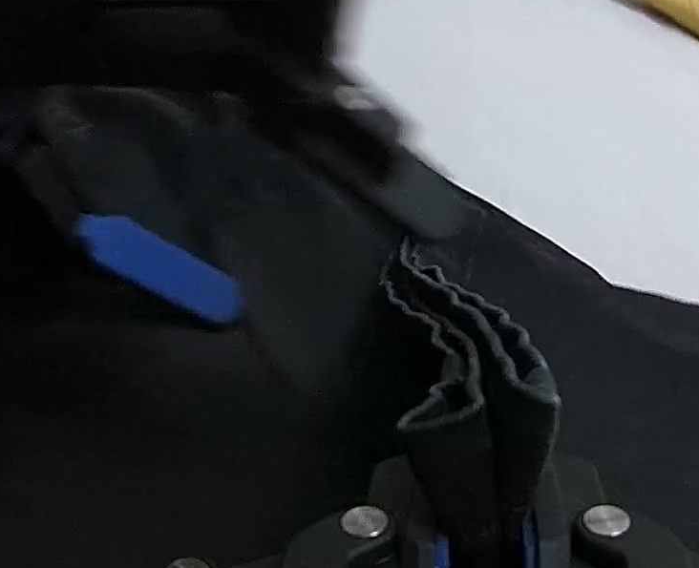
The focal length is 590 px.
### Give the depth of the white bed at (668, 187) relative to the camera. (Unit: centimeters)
From the lens, the white bed at (668, 187) is about 41 centimeters away.

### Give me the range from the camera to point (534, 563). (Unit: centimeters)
From the lens, point (534, 563) is about 8 centimeters away.

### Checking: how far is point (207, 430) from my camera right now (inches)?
Point (207, 430) lies at roughly 8 inches from the camera.

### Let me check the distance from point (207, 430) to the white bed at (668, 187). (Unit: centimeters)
Measured point to point, point (207, 430) and the white bed at (668, 187) are 39 centimeters apart.

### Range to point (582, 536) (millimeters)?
The depth of point (582, 536) is 76 millimeters.

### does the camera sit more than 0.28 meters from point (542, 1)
yes

